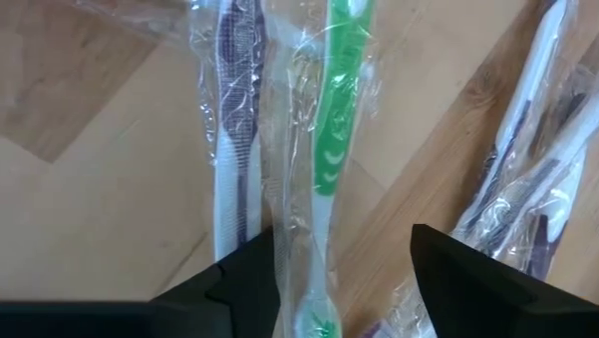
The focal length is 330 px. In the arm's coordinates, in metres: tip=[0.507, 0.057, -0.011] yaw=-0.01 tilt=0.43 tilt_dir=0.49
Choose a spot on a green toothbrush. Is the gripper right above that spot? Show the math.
Green toothbrush: pixel (331, 140)
Spot straight below the gripper: (350, 236)
Error right in the image: about -0.010 m
Error up in the image: about 0.032 m
Image right, in the arm's axes = (cos(yaw), sin(yaw)) = (cos(-0.01), sin(-0.01)) = (1.000, -0.010)
Image up, in the arm's axes = (-sin(yaw), cos(yaw)) = (0.010, 1.000)
Move = error right * image right + error up * image up = -0.010 * (1.000, -0.010) + 0.032 * (0.010, 1.000) = (-0.010, 0.032) m
Target = tip + move = (0.507, 0.057) + (-0.010, 0.032) = (0.497, 0.089) m
Distance to move = sqrt((-0.010)^2 + 0.032^2) = 0.034 m
Lined up (within 0.02 m)? 0.034 >= 0.02, so no
